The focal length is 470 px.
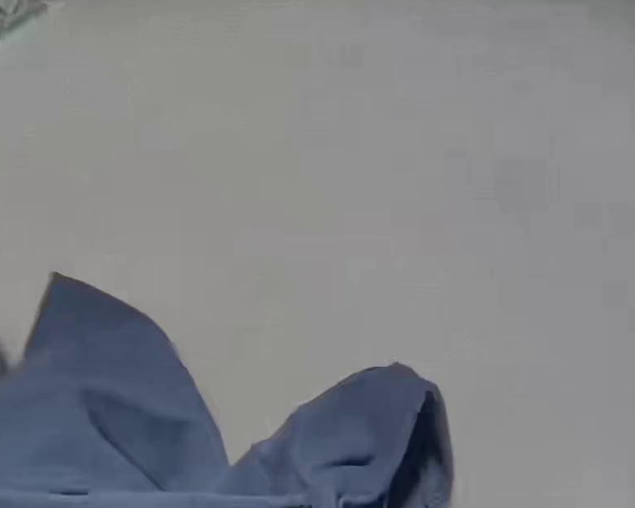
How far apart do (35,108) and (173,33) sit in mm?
182

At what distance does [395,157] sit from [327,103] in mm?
82

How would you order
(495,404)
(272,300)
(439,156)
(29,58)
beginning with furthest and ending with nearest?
(29,58)
(439,156)
(272,300)
(495,404)

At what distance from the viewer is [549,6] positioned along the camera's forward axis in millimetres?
482

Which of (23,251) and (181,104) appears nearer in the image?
(23,251)

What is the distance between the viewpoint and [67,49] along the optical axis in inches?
22.01

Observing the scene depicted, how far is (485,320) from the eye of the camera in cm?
17.6

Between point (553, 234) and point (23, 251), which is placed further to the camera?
point (23, 251)

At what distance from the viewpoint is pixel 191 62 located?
16.28 inches

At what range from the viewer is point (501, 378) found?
0.157 meters

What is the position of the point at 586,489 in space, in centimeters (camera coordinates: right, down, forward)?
(8.9, 7.5, 12.3)

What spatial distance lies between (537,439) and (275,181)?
0.183m

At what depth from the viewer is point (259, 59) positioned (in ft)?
1.284

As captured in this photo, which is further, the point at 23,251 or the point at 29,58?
the point at 29,58

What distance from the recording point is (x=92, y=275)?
0.219 m

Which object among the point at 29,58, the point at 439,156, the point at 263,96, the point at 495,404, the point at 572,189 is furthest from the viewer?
the point at 29,58

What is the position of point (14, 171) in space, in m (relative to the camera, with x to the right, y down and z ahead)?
(-0.239, -0.071, 0.320)

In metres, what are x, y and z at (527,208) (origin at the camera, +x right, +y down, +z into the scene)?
(0.105, -0.025, 0.220)

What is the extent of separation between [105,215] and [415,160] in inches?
7.06

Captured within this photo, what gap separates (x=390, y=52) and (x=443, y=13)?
140mm

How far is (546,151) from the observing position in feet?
0.836

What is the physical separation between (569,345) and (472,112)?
7.22 inches

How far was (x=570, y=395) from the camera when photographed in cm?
14.8
